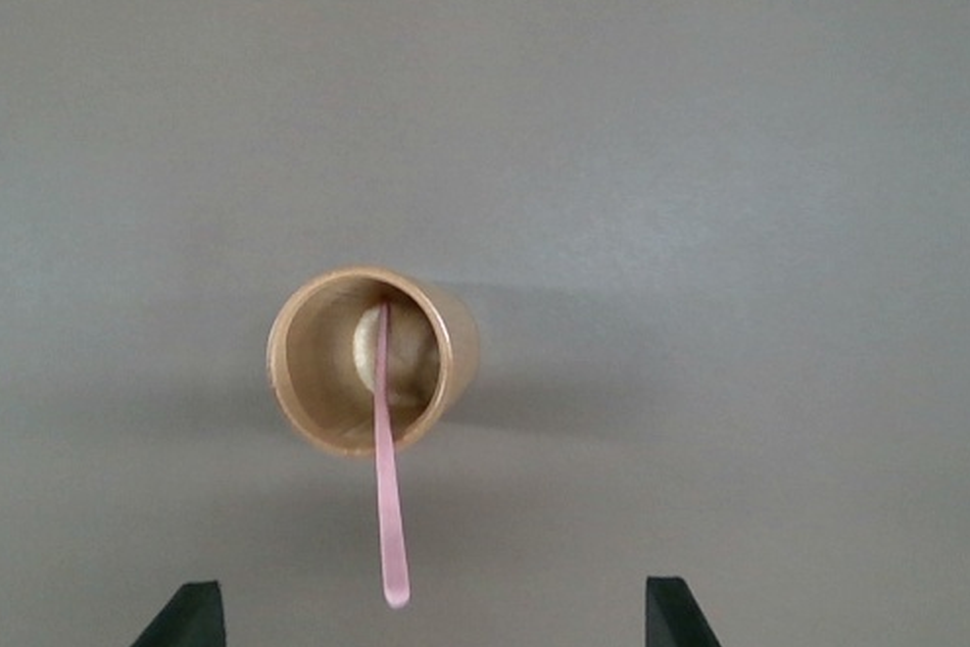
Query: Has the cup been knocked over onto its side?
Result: No, it's standing upright.
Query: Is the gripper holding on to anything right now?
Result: It isn't holding anything; its two dark fingers are apart and empty.
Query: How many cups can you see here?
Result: There is one cup.
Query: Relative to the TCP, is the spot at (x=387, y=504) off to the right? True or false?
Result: false
